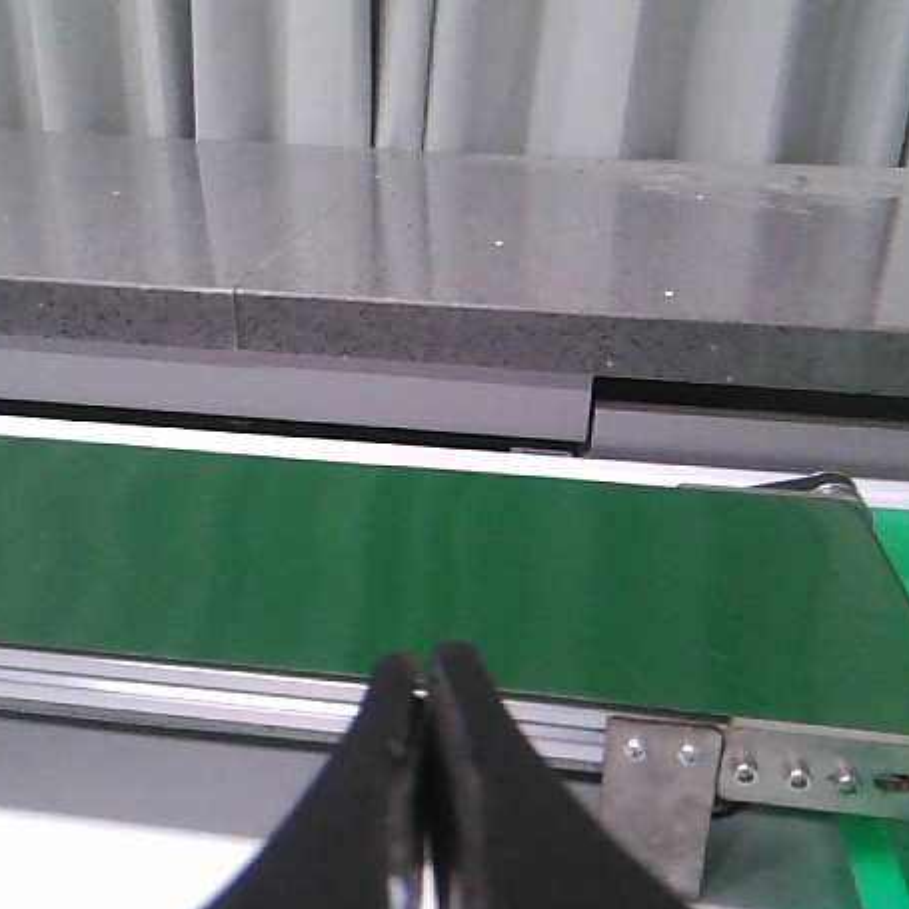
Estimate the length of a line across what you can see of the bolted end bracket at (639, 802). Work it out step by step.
Actual size ≈ 3.2 cm
Edges: (602, 796), (709, 813)
Size in the image = √((709 - 602)² + (813 - 796)²) = 108 px
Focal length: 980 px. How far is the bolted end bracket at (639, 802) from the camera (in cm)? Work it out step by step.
Depth = focal length × actual size / size in the image = 980 × 3.2 / 108 = 29.0 cm
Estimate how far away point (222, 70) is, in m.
1.208
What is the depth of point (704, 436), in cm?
61.0
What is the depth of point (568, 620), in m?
0.338
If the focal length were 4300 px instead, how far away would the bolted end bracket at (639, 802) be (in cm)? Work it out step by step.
Depth = focal length × actual size / size in the image = 4300 × 3.2 / 108 = 127.4 cm
